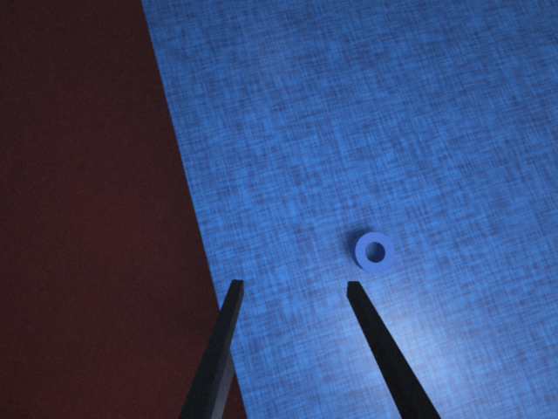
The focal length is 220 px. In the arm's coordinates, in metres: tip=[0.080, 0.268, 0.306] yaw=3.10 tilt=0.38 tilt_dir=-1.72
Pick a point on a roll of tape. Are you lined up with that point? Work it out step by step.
Roll of tape: pixel (384, 252)
Spot straight below the gripper: (281, 258)
Gap right in the picture: about 0.161 m
Gap up in the picture: about 0.011 m
Picture right, in the arm's axes = (cos(yaw), sin(yaw)) = (cos(3.10), sin(3.10)) = (-0.999, 0.042)
Picture up, in the arm's axes = (-sin(yaw), cos(yaw)) = (-0.042, -0.999)
Move = gap right * picture right + gap up * picture up = 0.161 * (-0.999, 0.042) + 0.011 * (-0.042, -0.999) = (-0.161, -0.004) m
Target = tip + move = (0.080, 0.268) + (-0.161, -0.004) = (-0.081, 0.264) m
Distance to move = sqrt((-0.161)^2 + (-0.004)^2) = 0.161 m
Lined up (within 0.02 m)? 0.161 >= 0.02, so no
